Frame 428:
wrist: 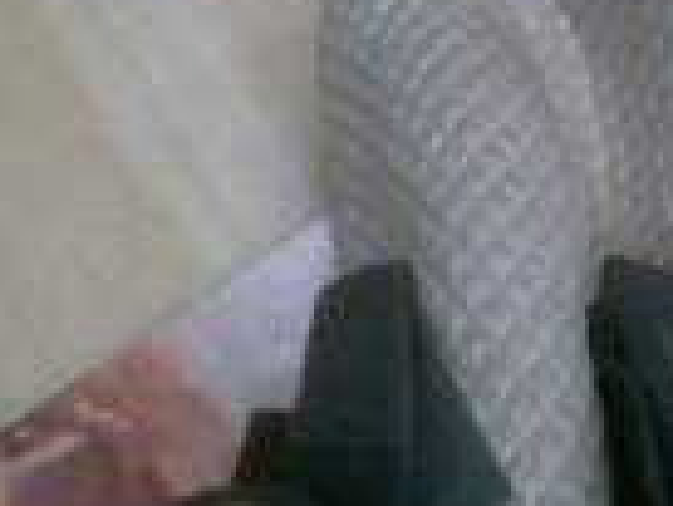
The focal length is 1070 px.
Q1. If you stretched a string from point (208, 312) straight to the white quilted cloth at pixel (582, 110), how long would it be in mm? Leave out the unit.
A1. 49

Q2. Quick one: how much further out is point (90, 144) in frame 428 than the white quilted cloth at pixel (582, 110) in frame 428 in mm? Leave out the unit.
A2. 33

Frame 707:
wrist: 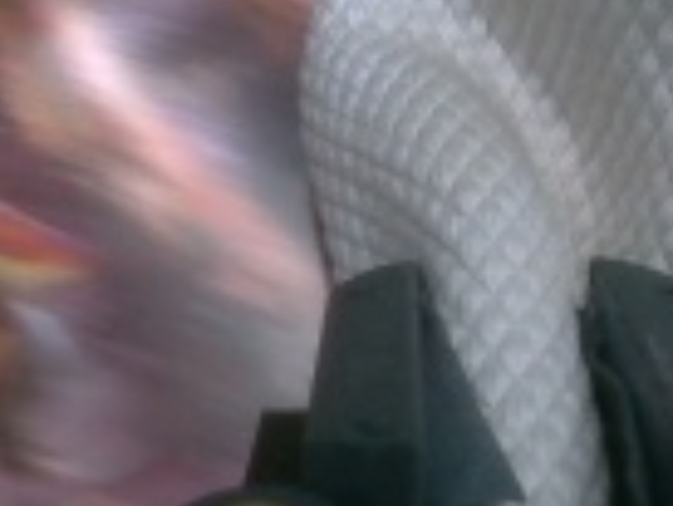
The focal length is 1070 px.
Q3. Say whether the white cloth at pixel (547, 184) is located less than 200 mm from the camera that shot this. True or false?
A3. true

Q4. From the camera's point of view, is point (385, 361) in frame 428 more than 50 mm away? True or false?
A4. true

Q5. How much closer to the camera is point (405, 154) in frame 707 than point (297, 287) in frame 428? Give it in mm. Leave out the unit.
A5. 32

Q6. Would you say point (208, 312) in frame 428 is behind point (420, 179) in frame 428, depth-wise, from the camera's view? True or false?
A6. true

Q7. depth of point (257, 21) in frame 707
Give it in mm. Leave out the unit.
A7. 144

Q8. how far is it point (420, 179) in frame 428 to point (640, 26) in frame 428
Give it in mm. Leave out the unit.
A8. 27

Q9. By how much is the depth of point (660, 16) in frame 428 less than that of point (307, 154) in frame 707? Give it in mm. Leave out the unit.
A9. 33

